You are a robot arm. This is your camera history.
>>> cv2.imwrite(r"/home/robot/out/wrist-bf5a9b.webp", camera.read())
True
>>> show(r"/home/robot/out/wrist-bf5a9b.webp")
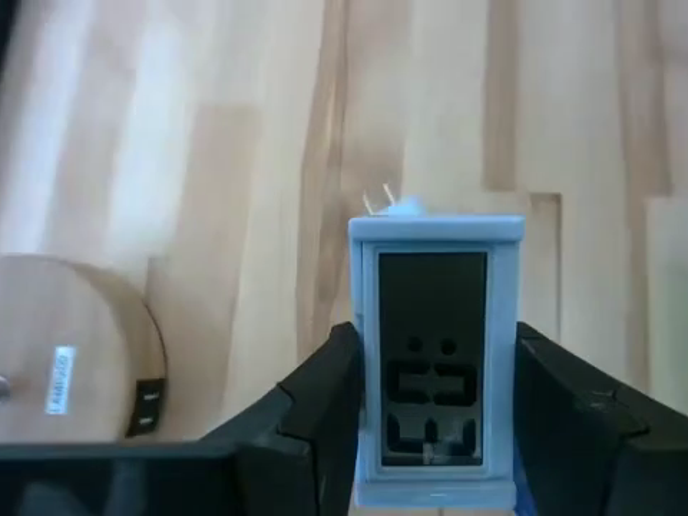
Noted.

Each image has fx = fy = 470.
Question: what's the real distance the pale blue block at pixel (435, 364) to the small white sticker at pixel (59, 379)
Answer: 22.0 centimeters

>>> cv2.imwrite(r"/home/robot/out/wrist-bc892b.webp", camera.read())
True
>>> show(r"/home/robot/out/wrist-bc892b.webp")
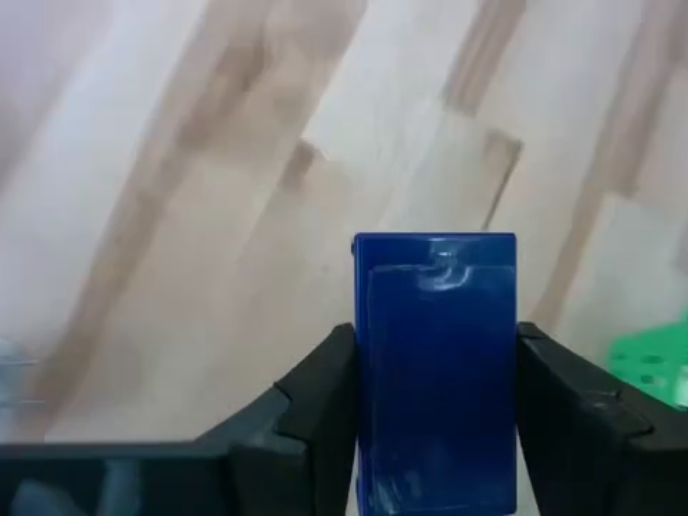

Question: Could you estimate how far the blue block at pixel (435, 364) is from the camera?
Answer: 9.4 centimeters

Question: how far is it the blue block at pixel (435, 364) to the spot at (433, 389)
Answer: 0.5 centimeters

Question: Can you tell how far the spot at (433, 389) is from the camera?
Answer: 9.3 centimeters

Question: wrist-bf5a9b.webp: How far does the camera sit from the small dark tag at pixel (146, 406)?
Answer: 24.7 centimeters

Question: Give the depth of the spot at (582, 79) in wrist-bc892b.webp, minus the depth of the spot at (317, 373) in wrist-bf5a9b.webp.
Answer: 12.5 centimeters

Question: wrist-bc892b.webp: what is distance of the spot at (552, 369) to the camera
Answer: 7.6 centimeters

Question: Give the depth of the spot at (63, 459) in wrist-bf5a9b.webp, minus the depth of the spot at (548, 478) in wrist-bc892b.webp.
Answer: -4.0 centimeters

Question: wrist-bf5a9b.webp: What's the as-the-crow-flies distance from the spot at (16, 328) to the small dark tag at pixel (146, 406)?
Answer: 7.7 centimeters

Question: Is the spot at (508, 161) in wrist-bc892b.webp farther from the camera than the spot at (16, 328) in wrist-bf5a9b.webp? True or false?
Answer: false

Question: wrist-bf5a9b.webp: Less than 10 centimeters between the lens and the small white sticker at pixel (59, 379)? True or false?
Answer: false

